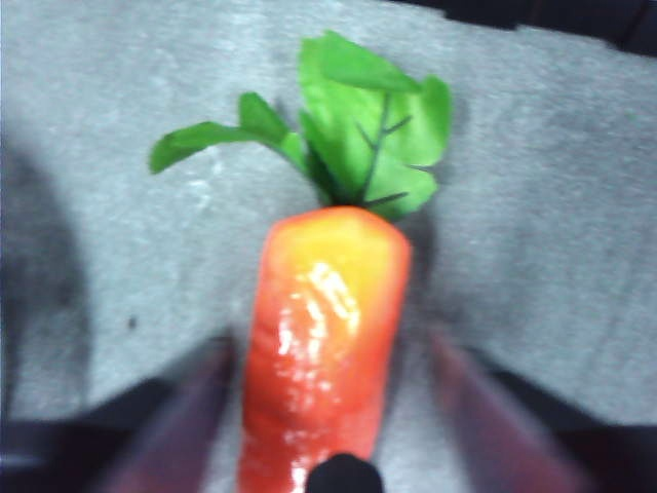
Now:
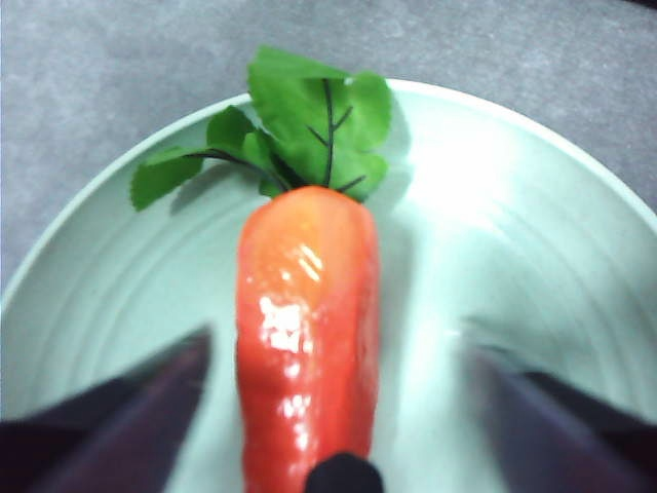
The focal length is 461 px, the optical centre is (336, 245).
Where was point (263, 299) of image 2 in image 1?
moved
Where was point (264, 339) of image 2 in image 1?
moved
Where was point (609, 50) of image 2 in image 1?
out of view
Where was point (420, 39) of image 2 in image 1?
out of view
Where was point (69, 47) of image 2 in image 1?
out of view
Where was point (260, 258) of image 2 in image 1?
moved
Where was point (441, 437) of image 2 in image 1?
out of view
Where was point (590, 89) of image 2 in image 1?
out of view
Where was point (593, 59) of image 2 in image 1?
out of view
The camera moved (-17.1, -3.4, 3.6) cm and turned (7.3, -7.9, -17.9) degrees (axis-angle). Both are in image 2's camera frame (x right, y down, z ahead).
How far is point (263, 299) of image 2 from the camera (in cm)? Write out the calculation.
Same point in image 1: it moved, so can't triangulate
Depth by eye ≈ 11.2 cm
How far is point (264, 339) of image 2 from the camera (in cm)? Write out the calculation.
Same point in image 1: it moved, so can't triangulate
Depth by eye ≈ 11.0 cm
